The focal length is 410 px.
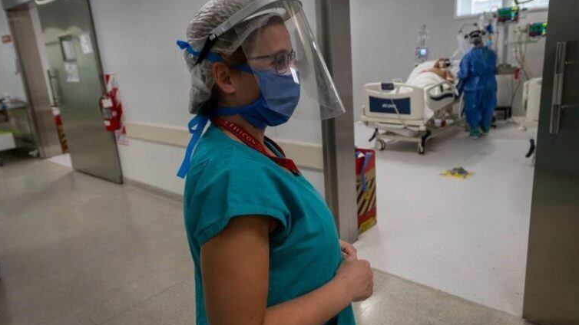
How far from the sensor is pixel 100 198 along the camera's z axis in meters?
4.52

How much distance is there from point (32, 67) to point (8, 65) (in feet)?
3.43

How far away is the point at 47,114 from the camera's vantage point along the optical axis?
6.45 meters

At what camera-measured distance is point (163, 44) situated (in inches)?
146

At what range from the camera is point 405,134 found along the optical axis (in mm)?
5340

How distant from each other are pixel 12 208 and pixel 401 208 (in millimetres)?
4064

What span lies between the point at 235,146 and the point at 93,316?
6.98 ft

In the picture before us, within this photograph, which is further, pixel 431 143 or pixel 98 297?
pixel 431 143

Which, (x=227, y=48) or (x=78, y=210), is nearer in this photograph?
(x=227, y=48)

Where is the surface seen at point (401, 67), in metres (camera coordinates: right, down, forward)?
(2.13, -1.81, 7.75)

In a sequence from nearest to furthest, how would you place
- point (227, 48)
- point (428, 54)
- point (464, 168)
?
point (227, 48) < point (464, 168) < point (428, 54)

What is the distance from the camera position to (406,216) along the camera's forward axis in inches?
136

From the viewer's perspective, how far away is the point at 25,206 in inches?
175

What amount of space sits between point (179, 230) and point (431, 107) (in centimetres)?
362

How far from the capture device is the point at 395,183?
4294 mm

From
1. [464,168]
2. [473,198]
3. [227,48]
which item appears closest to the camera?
[227,48]

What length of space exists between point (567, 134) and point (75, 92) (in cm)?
513

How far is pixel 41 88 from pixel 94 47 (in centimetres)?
248

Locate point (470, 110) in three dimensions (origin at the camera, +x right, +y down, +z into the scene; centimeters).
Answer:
(254, -73, 573)

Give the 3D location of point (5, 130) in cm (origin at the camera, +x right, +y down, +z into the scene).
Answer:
(-469, -53, 679)

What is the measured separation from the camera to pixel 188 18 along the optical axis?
131 inches

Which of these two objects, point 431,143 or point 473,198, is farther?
point 431,143

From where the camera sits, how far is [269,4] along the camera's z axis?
0.91m
